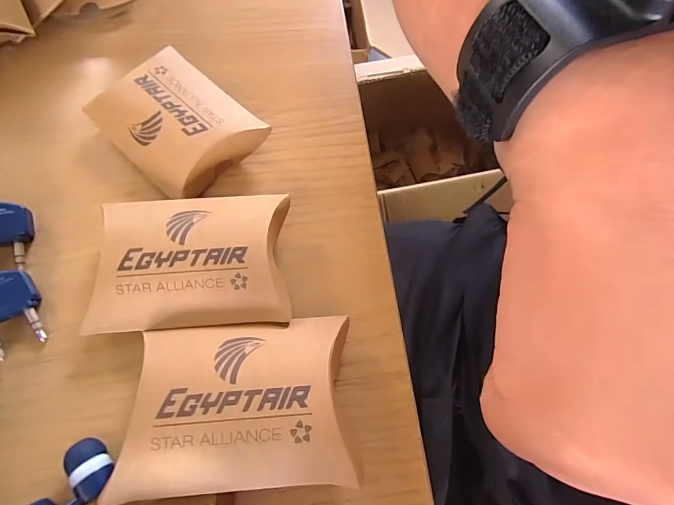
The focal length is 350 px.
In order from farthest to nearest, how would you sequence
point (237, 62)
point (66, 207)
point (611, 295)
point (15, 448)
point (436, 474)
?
point (436, 474) → point (237, 62) → point (66, 207) → point (15, 448) → point (611, 295)

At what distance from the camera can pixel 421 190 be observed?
0.585 meters

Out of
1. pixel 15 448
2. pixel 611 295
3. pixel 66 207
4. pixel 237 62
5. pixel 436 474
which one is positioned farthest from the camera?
pixel 436 474

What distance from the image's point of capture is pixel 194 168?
0.506ft

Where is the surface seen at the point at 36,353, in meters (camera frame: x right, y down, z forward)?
(-0.117, 0.039, 0.136)

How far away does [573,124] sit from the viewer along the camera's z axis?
0.088 m

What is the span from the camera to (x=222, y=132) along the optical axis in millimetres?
157

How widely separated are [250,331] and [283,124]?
0.111 meters

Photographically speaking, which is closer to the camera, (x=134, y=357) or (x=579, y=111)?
(x=579, y=111)

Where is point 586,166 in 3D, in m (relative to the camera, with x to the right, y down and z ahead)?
(0.060, -0.021, 0.085)

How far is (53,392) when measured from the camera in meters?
0.131

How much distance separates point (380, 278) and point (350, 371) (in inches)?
1.59

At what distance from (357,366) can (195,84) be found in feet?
0.498

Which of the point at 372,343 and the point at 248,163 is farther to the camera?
the point at 248,163

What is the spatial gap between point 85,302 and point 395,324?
0.419 feet

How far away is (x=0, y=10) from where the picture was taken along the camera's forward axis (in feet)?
0.597

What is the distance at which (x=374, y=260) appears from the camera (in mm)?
155

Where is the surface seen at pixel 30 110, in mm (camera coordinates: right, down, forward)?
(-160, -74, 183)

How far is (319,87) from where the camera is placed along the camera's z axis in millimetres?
195

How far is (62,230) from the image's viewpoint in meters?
0.158

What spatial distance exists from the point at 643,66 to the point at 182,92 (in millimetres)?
170

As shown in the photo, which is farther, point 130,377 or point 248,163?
point 248,163

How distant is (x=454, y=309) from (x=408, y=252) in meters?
0.091
